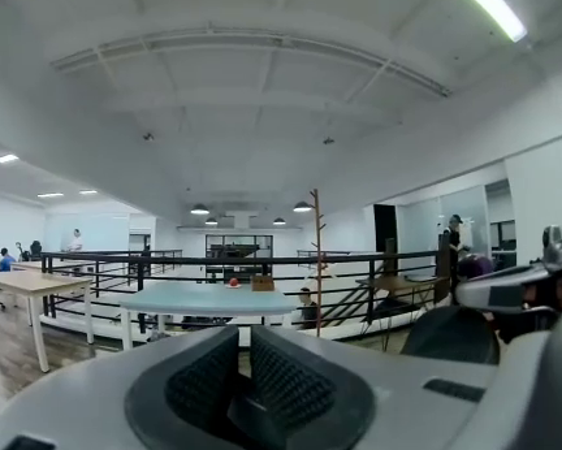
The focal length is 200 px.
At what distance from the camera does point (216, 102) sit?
2.964 m

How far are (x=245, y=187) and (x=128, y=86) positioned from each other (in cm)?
547.6

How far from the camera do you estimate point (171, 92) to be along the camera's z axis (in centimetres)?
267.4

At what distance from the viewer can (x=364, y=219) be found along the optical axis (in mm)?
5907

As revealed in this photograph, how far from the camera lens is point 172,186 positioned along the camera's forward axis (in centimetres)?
650.7

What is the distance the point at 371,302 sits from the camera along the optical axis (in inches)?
99.75

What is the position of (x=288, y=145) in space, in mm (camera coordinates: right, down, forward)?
(227, -2084, 4988)

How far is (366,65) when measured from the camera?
2261mm

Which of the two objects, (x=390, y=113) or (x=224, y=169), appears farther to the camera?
(x=224, y=169)

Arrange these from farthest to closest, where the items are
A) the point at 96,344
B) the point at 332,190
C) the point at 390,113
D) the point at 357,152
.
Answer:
the point at 332,190 > the point at 357,152 > the point at 390,113 > the point at 96,344

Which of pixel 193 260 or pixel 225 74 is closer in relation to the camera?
pixel 193 260

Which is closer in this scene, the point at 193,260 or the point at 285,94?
the point at 193,260

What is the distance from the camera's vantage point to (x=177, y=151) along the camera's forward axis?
4.702m

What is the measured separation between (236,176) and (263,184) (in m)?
1.167

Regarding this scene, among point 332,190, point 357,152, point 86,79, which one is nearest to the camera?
point 86,79

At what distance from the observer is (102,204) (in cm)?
491.1

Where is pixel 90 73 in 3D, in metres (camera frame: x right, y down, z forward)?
(-2.708, -2.367, 1.655)

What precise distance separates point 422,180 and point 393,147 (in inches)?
41.71

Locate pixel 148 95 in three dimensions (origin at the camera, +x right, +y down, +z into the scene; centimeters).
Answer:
(-219.4, -231.8, 258.5)

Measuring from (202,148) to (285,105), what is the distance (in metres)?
2.639

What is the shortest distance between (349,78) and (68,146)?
4571 mm

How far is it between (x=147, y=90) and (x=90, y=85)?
39.36 inches

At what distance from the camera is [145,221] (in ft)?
19.026
